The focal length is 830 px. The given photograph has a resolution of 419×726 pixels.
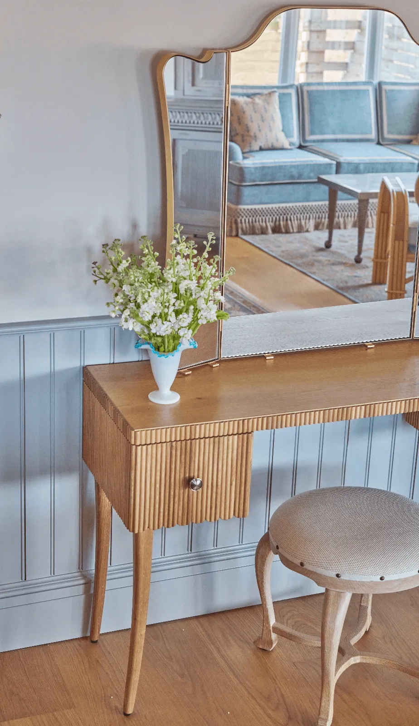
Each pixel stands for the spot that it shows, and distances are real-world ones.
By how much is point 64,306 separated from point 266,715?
1150 millimetres

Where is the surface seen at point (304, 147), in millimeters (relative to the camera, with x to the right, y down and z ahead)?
(239, -543, 2090)

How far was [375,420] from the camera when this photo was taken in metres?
2.54

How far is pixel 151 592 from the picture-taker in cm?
241

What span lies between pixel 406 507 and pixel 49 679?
1035 mm

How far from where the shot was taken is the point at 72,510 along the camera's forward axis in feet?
7.43

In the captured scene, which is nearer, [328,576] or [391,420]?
[328,576]

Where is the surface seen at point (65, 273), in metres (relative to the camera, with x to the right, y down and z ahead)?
(-0.36, -0.22, 2.07)

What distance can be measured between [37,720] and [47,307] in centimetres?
102

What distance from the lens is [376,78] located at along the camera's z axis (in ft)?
6.95

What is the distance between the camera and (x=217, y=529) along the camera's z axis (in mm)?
2459

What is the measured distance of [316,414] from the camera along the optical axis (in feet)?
6.37

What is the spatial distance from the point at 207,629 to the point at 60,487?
0.62 m

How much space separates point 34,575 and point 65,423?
44 cm

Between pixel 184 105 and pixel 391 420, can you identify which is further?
pixel 391 420

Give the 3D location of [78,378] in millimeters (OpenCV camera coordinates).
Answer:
(-341, 40, 2162)

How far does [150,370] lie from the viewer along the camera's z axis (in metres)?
2.13

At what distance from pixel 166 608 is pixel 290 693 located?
1.51 ft

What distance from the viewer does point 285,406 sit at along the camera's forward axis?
194 cm

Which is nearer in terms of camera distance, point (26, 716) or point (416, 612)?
point (26, 716)

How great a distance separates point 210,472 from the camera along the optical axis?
192 centimetres
